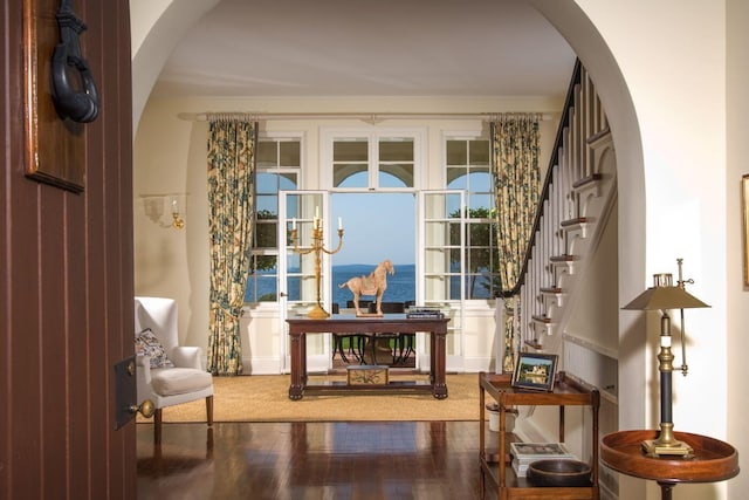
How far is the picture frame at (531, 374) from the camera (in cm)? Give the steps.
Edges: (513, 373), (556, 373)
Physical size: about 21.1 cm
Apparent size = 556 - 513 = 43 px
Focal length: about 780 px
Depth = focal length * physical size / apparent size = 780 * 21.1 / 43 = 382.7 cm
